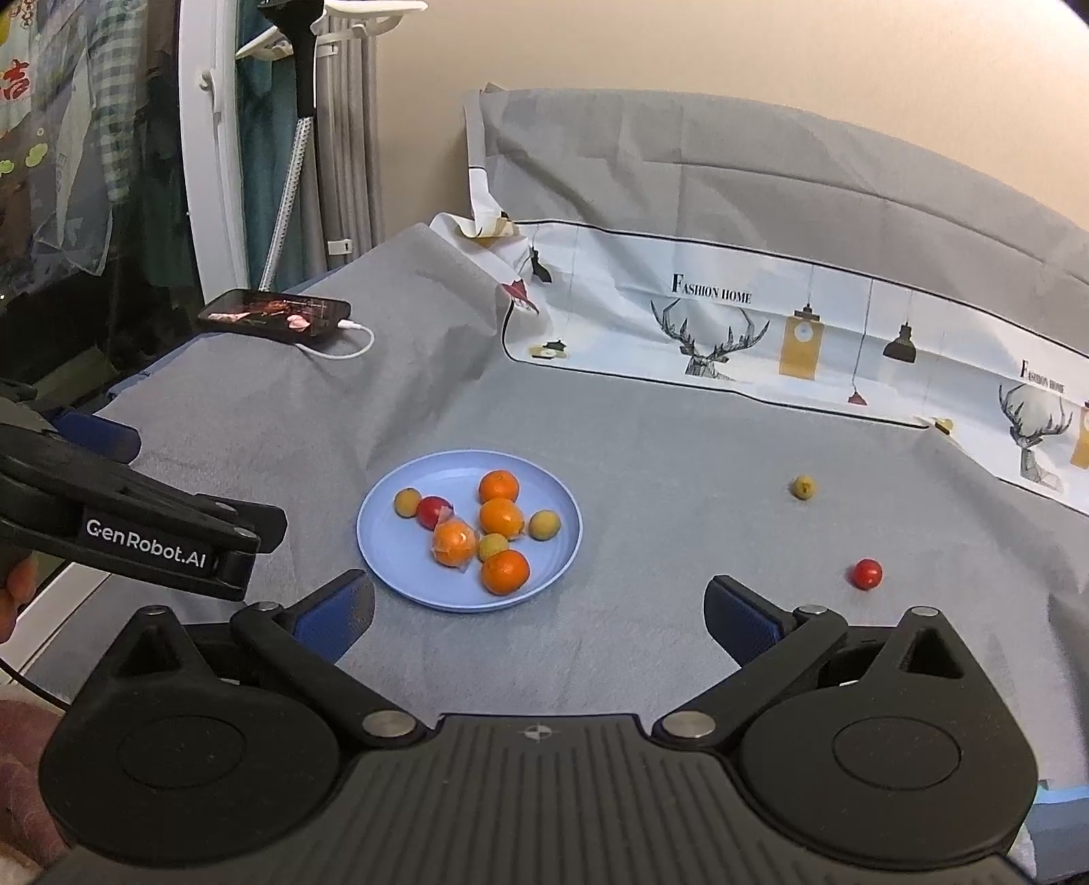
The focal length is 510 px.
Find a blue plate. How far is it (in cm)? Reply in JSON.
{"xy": [395, 545], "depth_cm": 43.8}
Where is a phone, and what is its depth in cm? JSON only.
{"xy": [247, 312], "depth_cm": 44.0}
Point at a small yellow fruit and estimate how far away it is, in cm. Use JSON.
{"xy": [803, 487], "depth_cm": 51.9}
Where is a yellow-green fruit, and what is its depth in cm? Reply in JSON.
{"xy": [546, 521], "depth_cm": 45.5}
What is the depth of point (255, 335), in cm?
42.2
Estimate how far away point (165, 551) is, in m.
0.11
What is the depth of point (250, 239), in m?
0.92
